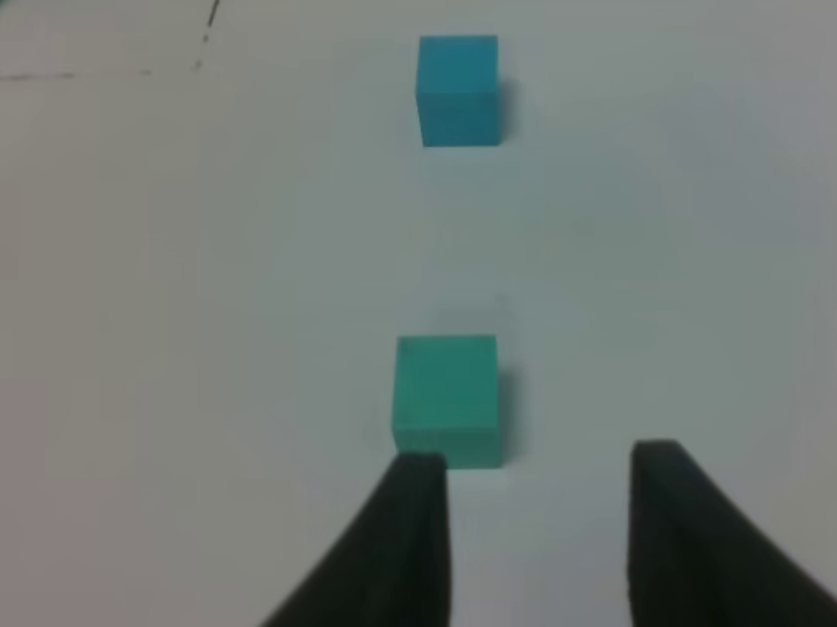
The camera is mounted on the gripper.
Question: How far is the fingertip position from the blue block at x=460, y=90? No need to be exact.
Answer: 35 cm

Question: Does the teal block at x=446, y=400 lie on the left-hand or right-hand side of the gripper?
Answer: left

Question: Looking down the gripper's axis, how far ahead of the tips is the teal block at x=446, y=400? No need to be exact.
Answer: 21 cm

